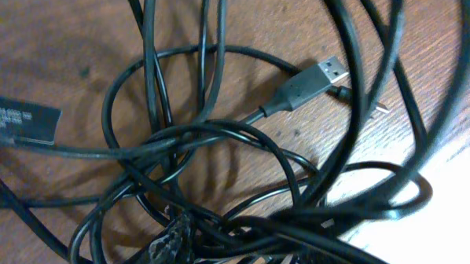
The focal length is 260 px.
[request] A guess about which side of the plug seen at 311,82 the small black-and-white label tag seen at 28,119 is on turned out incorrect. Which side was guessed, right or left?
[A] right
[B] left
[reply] A
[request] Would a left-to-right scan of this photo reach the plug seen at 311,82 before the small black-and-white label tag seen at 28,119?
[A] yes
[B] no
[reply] B
